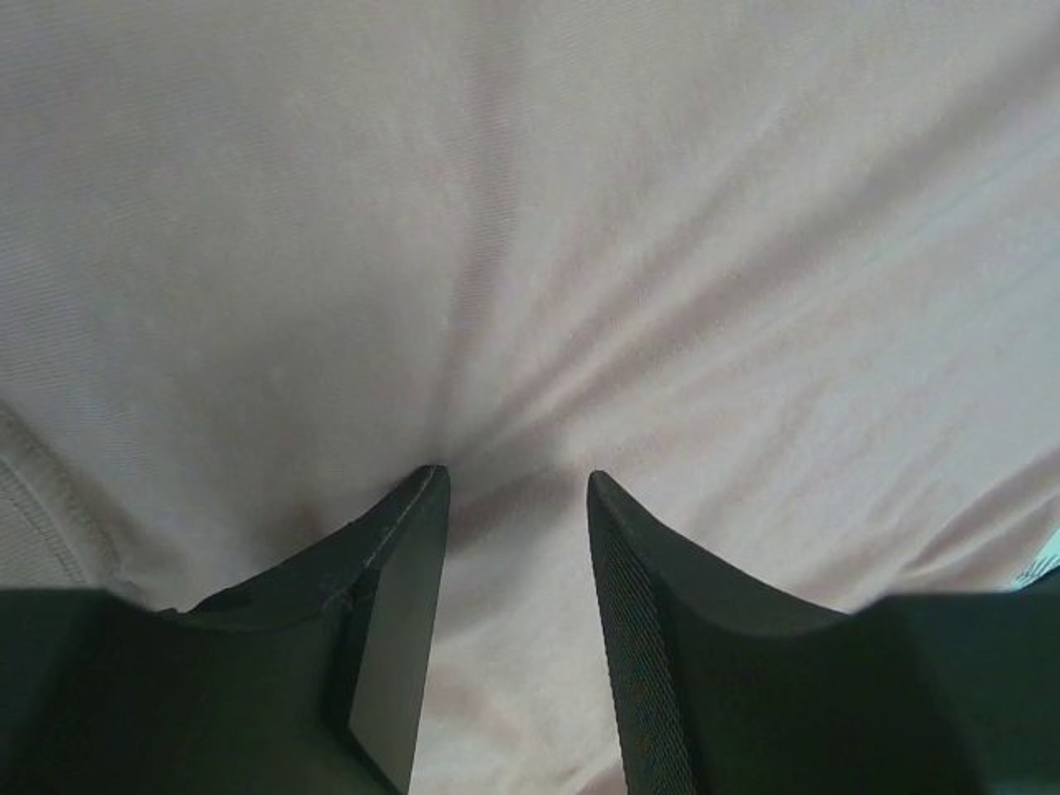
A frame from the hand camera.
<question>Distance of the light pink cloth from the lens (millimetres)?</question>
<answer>159 mm</answer>
